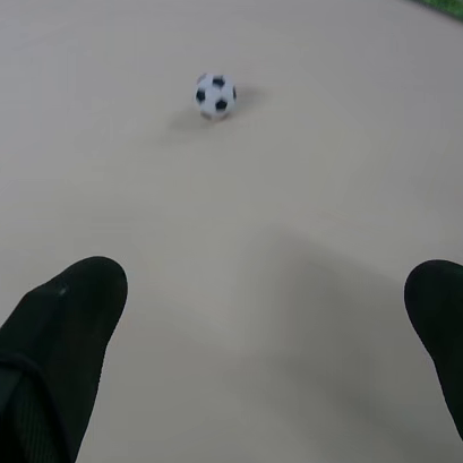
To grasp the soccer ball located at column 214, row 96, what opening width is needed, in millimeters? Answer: My estimate is 24 mm.
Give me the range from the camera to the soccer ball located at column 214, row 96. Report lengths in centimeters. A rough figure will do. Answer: 25 cm.
